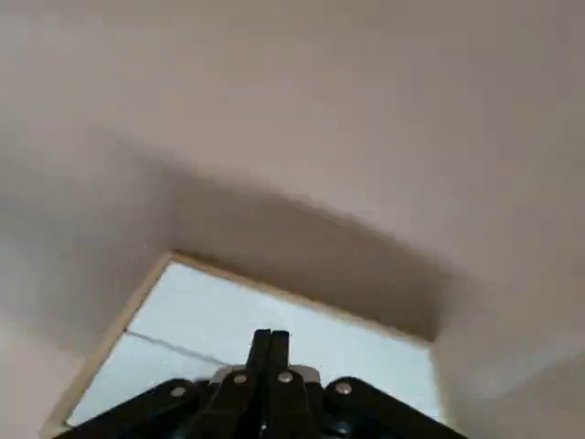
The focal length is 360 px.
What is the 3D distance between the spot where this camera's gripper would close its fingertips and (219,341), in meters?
0.189

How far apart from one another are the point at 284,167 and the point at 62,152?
8.86 inches

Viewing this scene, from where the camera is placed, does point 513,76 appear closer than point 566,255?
Yes

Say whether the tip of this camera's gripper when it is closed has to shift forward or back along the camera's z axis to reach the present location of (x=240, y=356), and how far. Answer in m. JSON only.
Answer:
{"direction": "forward", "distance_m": 0.164}

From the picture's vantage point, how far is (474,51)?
256mm

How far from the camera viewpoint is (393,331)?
1.367 ft

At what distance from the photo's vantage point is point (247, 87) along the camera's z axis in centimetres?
29.2

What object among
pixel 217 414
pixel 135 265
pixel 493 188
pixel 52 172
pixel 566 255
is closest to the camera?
pixel 217 414

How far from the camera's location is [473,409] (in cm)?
48.2

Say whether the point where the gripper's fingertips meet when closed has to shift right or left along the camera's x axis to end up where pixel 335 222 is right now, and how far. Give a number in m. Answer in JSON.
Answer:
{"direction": "right", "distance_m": 0.050}

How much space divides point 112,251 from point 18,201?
11.3 cm

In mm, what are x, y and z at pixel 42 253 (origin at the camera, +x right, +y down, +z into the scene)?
(-312, 41, 436)

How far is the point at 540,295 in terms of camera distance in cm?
36.5

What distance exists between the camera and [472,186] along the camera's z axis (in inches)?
12.26

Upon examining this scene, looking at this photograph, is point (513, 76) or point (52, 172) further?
point (52, 172)

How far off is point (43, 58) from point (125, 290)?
27.0 cm

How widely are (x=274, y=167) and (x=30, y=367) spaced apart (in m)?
0.578

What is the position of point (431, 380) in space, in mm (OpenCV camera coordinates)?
(146, 169, 371)

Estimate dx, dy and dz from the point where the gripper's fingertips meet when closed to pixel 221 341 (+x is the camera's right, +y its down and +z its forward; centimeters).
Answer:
(-5.8, 5.7, 17.1)

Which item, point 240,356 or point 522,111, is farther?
point 240,356

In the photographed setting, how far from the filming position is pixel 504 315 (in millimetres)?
387

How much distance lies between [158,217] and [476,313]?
36.4 centimetres

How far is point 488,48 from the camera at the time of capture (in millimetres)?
253

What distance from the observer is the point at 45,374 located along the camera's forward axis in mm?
596

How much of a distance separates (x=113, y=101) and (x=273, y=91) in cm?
14.6

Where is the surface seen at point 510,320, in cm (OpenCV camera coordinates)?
(24.0, 11.0, 38.9)

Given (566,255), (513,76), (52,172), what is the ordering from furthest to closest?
1. (52,172)
2. (566,255)
3. (513,76)
